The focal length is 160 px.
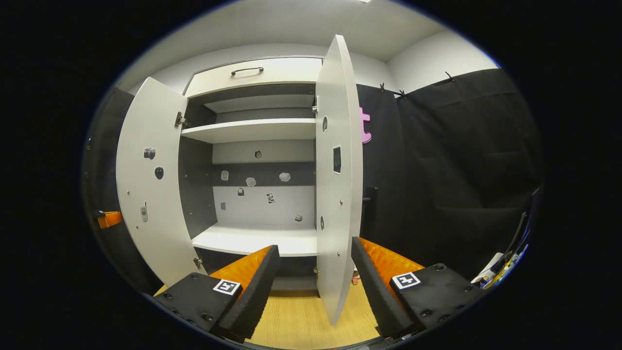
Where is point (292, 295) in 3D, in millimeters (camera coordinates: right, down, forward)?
(-84, 571, 481)

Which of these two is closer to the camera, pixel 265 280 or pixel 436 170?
pixel 265 280

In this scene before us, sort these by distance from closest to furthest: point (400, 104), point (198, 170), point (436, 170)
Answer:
1. point (198, 170)
2. point (436, 170)
3. point (400, 104)

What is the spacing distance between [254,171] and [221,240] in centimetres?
36.8

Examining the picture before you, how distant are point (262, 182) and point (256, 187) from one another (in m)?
0.039

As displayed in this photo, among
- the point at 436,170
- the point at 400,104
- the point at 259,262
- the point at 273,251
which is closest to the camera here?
the point at 259,262

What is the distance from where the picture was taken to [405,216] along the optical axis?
3.226ft

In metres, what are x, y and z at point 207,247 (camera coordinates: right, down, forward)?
(-0.341, 0.254, 0.374)

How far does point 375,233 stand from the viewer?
0.984 metres

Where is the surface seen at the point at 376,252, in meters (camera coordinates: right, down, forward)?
(0.053, 0.069, 0.107)

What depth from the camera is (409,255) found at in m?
0.871

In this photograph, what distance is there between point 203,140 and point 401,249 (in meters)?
1.469

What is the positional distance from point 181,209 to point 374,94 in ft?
4.607

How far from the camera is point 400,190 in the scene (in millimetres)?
988

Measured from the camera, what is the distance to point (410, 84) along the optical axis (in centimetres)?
107.5

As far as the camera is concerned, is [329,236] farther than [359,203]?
Yes

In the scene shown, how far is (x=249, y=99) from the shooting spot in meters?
0.485

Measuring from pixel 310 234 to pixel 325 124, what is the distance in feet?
1.606

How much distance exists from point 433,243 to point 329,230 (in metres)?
0.965

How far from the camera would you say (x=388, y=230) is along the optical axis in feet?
3.238

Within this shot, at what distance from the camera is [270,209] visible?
691 millimetres

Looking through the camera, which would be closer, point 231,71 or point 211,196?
point 231,71

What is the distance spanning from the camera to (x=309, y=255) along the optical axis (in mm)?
432
